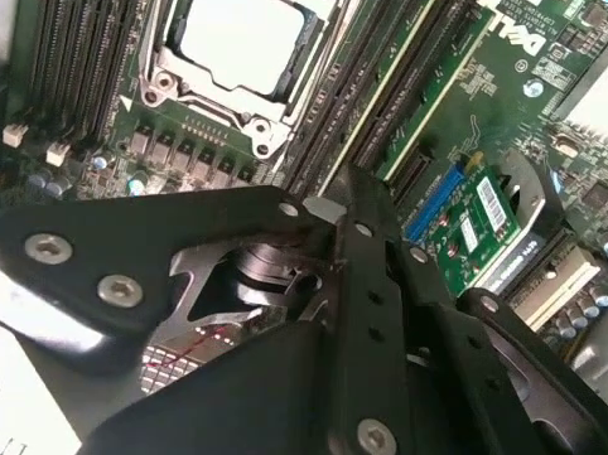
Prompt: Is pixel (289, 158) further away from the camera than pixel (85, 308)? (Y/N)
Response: Y

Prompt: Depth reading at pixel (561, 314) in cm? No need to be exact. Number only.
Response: 28

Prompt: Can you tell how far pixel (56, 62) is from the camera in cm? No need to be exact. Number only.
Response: 23

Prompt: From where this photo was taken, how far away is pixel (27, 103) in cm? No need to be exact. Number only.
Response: 24

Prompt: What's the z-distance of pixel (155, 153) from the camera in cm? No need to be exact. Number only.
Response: 24

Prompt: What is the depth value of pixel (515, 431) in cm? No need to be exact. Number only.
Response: 8

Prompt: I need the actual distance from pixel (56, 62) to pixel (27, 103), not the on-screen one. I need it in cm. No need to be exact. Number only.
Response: 3

